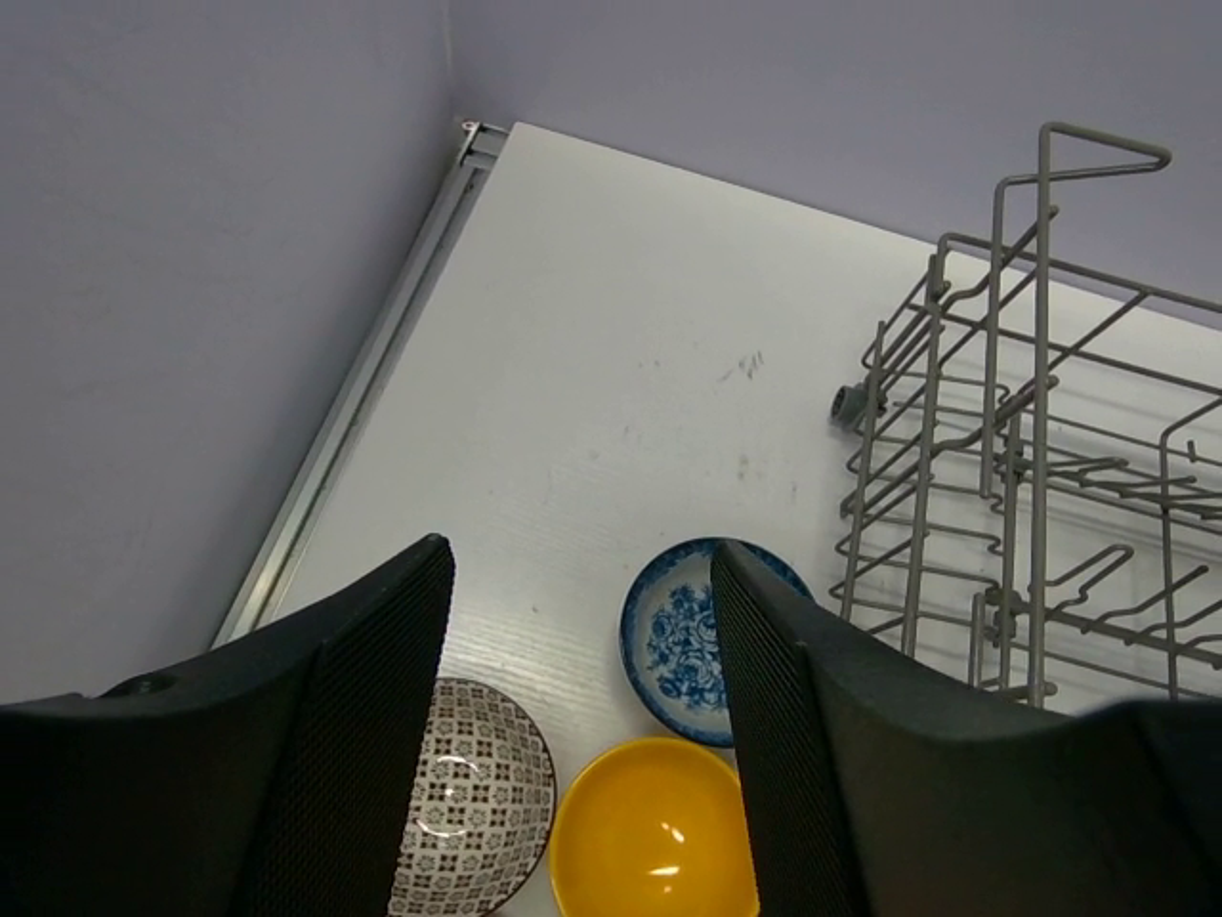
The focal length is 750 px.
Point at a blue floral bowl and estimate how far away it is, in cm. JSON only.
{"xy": [669, 629], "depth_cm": 46.9}
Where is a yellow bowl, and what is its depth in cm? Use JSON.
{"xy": [652, 822], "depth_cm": 41.1}
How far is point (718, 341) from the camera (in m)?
0.576
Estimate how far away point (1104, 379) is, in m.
0.590
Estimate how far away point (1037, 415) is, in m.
0.287
